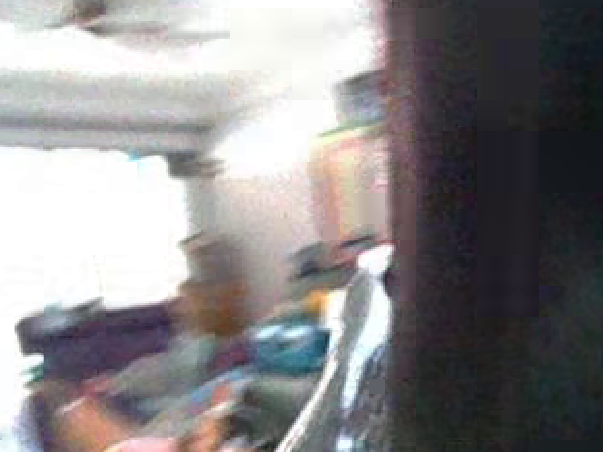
Query: does the surface at x=501, y=296 sit further than 10 centimeters away from the lens
Result: No
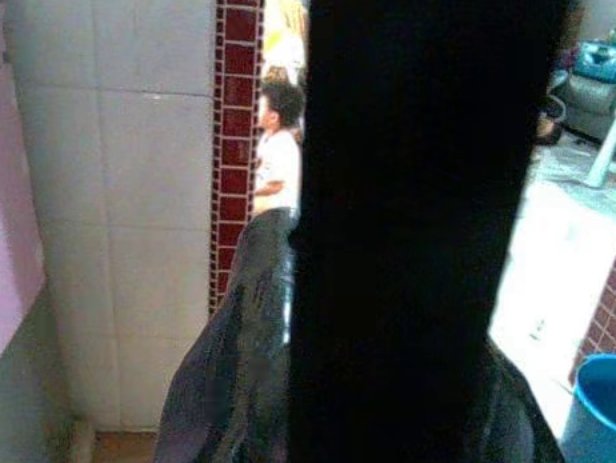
Query: does the surface at x=196, y=63 sit further than 200 centimeters away from the lens
Result: No
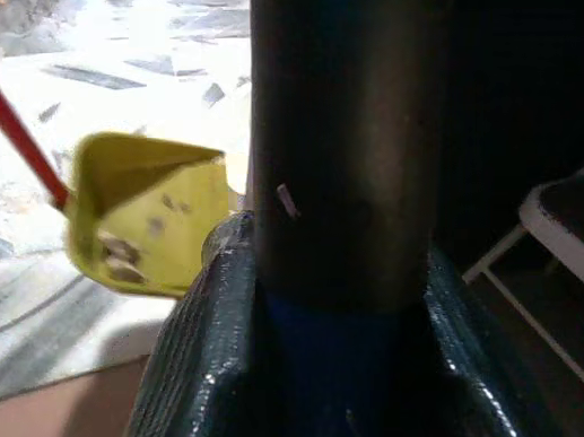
Query: does the surface at x=139, y=329 sit further than 41 centimeters away from the lens
Result: Yes
